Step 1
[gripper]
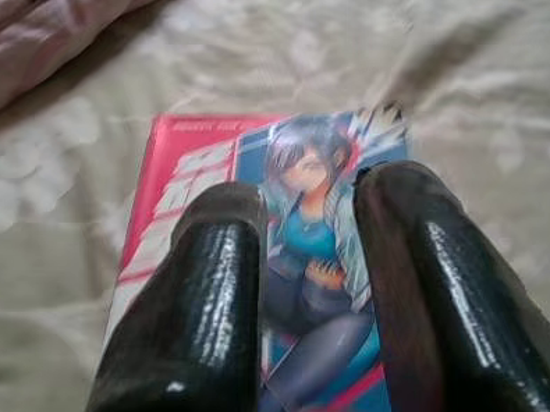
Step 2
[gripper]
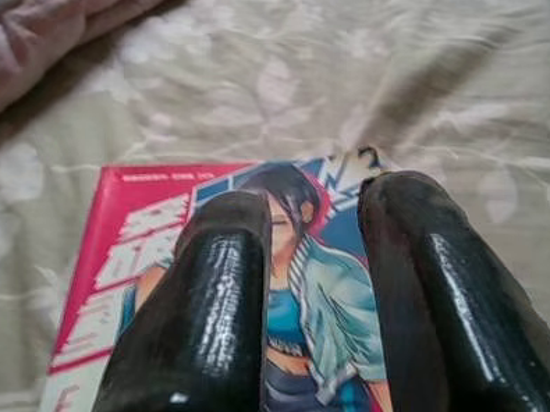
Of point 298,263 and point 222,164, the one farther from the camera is point 222,164.
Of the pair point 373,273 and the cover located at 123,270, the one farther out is the cover located at 123,270.
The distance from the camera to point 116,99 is 0.300 meters.
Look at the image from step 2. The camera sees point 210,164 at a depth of 0.257 meters.
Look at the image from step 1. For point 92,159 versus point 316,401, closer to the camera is point 316,401.
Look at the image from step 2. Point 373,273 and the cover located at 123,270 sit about 0.150 meters from each other.
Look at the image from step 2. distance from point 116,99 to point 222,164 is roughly 0.083 meters
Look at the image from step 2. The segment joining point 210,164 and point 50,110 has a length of 0.102 meters.
